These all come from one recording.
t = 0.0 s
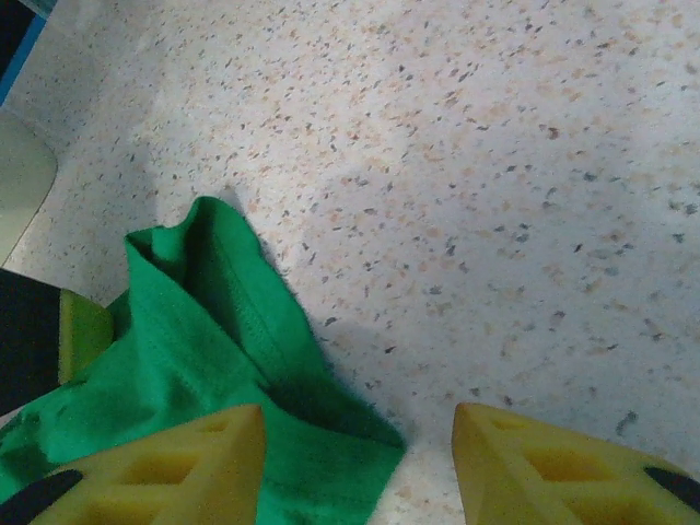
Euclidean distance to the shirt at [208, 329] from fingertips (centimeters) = 7.6
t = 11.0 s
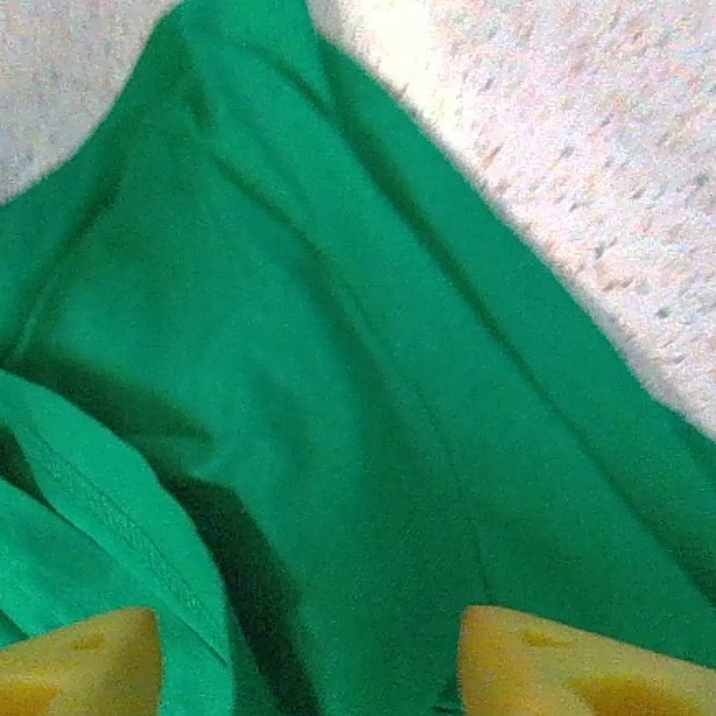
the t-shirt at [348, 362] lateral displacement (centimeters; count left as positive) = -1.1
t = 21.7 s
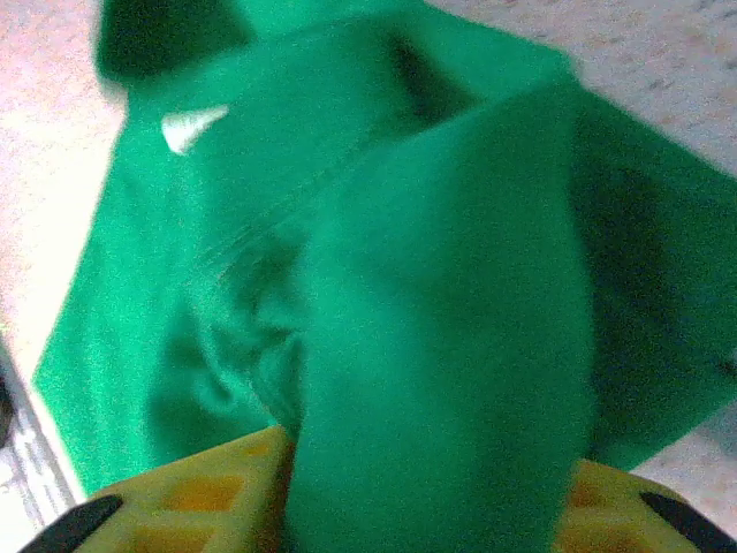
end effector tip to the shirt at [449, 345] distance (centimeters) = 3.9
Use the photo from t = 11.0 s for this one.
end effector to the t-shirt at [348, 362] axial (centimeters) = 9.8
